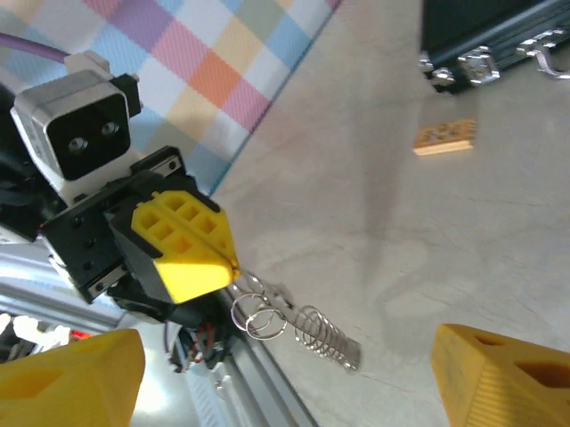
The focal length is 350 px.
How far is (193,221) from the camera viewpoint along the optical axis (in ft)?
0.635

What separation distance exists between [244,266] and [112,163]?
14.16 inches

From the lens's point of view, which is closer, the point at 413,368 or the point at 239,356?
the point at 413,368

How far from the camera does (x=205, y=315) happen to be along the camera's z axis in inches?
20.12

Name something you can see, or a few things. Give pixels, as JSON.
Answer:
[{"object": "keys", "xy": [307, 330]}]

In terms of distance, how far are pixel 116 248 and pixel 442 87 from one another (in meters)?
0.363

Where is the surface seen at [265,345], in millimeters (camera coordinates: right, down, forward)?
(-18, 160, 427)

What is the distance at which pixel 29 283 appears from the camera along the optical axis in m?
0.710

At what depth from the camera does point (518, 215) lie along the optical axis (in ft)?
0.933

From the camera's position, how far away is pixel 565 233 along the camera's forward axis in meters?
0.255

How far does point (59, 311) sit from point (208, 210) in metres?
0.721

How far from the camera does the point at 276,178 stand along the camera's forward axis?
60.1cm

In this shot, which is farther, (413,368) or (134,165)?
(413,368)

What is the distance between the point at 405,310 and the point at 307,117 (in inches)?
16.06

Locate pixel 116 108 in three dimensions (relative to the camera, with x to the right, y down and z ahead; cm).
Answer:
(-8.1, -5.3, 17.2)

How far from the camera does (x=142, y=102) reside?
2.288 feet

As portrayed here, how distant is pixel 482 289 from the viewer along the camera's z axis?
278 millimetres

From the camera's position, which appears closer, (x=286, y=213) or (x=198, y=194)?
(x=198, y=194)
